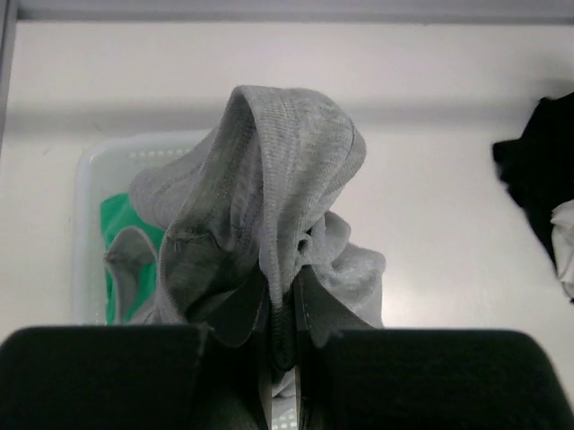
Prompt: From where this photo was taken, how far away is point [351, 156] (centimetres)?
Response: 13.0 cm

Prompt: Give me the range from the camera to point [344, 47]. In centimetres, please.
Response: 57.1 cm

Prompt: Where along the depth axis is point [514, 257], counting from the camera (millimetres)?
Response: 522 mm

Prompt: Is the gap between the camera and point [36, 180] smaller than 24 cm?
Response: No

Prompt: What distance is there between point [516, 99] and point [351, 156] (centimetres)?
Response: 60.6 cm

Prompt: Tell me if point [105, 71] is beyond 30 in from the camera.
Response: No

